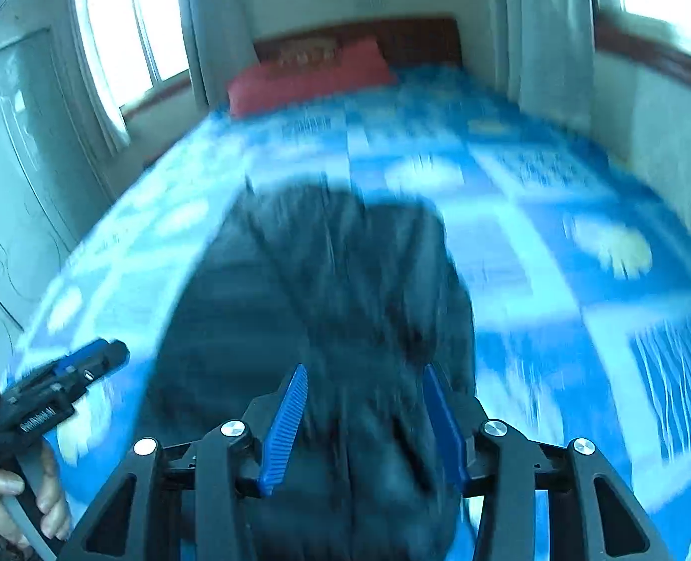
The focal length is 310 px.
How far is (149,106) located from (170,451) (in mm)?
2382

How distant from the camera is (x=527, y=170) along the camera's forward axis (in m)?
0.469

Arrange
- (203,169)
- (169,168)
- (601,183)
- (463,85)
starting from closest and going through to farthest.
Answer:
(601,183) < (203,169) < (169,168) < (463,85)

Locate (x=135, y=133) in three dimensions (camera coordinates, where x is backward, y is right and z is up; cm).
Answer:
(-167.7, -155.7, 108.7)

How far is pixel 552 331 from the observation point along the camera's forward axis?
25.1cm

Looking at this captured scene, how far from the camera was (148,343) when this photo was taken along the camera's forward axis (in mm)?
343

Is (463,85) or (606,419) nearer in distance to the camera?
(606,419)

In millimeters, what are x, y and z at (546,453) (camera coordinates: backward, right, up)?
(-60, 54, -47)

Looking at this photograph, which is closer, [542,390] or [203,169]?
[542,390]

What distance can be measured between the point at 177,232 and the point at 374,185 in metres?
0.384

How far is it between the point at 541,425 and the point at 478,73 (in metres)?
1.588

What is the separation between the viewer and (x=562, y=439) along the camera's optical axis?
0.180 metres

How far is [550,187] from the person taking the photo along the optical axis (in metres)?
0.419

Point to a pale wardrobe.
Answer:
[10,171]

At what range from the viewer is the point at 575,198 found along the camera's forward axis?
0.388 metres

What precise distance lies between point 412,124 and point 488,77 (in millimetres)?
767

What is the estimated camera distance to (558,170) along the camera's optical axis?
0.456 m

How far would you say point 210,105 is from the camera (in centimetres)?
152.2
